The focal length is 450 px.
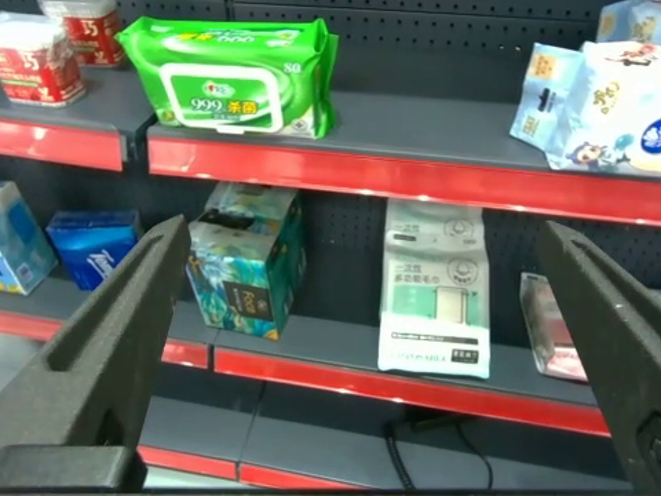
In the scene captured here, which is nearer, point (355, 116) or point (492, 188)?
point (492, 188)

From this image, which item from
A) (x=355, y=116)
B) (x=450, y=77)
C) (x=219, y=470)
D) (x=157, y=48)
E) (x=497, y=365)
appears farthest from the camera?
(x=219, y=470)

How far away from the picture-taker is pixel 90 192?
0.922 meters

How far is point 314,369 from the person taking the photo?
709 mm

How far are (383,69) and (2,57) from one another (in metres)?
0.442

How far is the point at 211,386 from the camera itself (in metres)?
1.035

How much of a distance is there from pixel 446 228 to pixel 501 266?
0.188 m

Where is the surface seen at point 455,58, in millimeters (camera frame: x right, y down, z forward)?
(175, -264, 638)

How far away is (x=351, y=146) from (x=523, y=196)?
17.8cm

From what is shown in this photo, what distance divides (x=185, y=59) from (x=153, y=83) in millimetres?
46

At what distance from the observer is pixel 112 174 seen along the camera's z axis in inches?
34.72

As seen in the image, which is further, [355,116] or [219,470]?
[219,470]

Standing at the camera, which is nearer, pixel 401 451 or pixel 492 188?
pixel 492 188

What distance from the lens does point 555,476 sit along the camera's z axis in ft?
3.094

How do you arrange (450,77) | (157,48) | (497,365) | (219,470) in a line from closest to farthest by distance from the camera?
(157,48)
(450,77)
(497,365)
(219,470)

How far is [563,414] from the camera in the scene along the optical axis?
2.244 ft

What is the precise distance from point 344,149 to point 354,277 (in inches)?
16.87

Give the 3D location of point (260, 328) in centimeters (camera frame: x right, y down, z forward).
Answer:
(-11.1, 13.0, 73.4)

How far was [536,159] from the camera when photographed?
45.3cm

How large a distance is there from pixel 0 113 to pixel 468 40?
1.936ft

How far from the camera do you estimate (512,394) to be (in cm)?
68.6

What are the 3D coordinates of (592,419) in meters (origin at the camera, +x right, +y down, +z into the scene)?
(0.398, 0.260, 0.680)

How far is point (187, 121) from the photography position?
0.475 m
